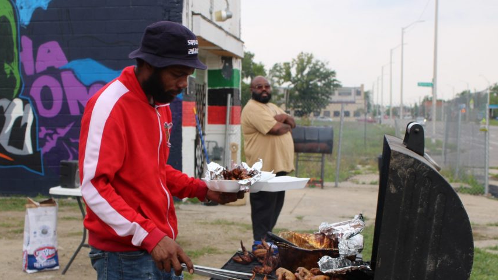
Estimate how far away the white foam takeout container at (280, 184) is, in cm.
349.4
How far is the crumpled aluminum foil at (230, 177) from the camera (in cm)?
358.2
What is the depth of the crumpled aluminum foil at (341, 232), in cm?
331.6
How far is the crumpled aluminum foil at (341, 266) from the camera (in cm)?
311.9
